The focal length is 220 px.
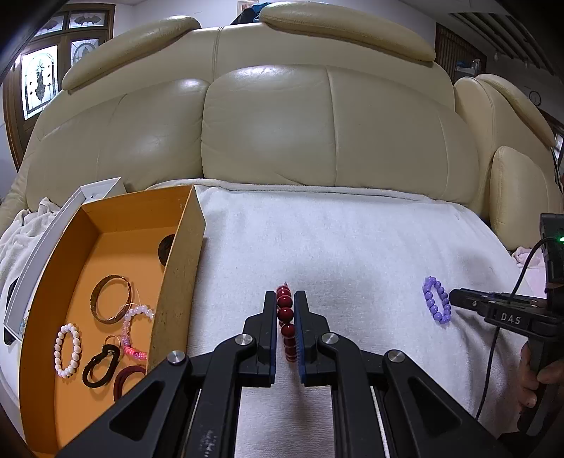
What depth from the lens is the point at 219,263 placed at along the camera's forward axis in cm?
23.2

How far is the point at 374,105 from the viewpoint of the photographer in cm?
32.1

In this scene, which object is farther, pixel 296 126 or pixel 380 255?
pixel 296 126

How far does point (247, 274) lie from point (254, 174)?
20.5cm

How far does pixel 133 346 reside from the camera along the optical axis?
153 mm

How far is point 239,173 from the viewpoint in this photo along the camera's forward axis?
363 mm

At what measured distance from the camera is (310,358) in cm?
7.0

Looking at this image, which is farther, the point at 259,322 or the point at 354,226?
the point at 354,226

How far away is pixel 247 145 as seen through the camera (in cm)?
34.8

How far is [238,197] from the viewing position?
13.17 inches

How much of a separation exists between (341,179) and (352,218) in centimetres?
9.0

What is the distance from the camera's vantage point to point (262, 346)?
0.250 feet

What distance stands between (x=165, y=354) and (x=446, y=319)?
26.9cm

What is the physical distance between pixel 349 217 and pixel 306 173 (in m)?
0.109

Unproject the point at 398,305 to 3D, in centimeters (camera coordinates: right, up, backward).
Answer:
(12.2, -6.6, -19.6)

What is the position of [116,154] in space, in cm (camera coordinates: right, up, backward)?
(-34.4, 18.1, -32.5)

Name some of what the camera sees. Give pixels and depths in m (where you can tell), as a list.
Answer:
- white towel (353,240): 0.266 m
- orange box (106,247): 0.233 m
- red bead bracelet (286,322)
- gold bangle (111,298)
- pearl bracelet (67,351)

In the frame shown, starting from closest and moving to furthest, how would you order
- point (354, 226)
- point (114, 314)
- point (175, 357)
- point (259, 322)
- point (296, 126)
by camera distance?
point (175, 357)
point (259, 322)
point (114, 314)
point (354, 226)
point (296, 126)
